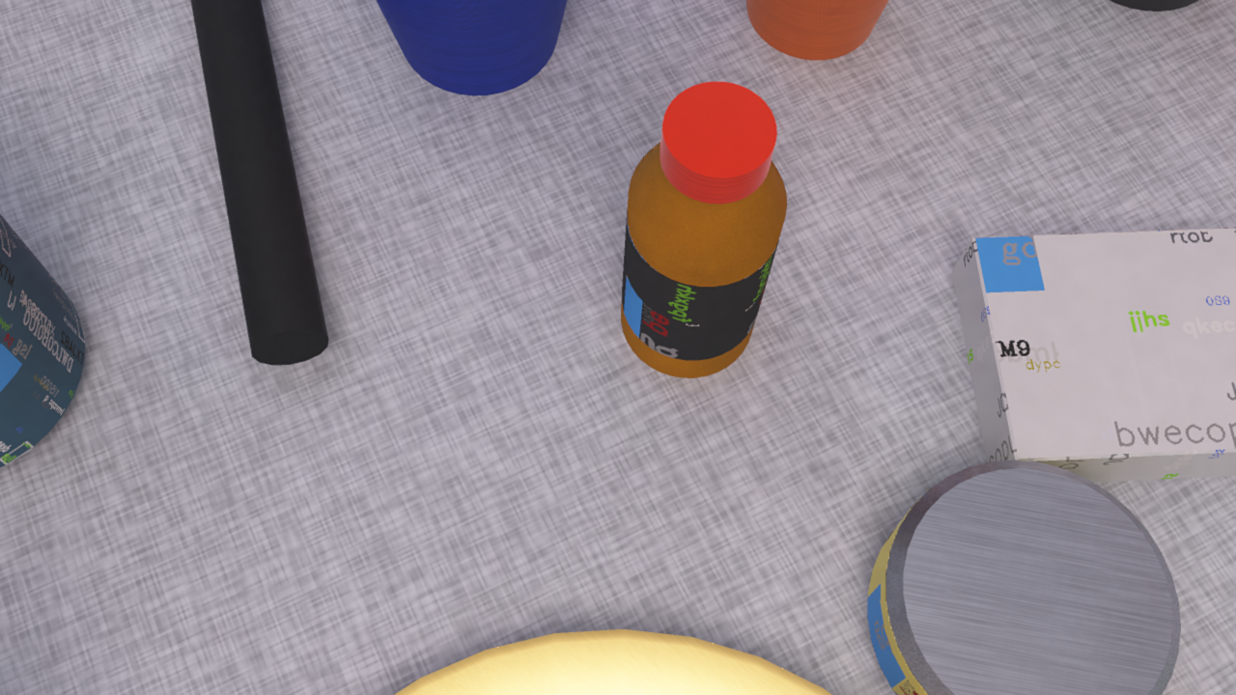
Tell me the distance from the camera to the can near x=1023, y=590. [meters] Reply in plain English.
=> The camera is separated from the can near x=1023, y=590 by 0.363 m.
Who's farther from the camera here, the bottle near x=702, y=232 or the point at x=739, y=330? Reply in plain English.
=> In this photo, of the bottle near x=702, y=232 and the point at x=739, y=330, the more distant one is the point at x=739, y=330.
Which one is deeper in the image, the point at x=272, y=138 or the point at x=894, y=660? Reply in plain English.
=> Seen from the camera, of the point at x=894, y=660 and the point at x=272, y=138 the further one is the point at x=272, y=138.
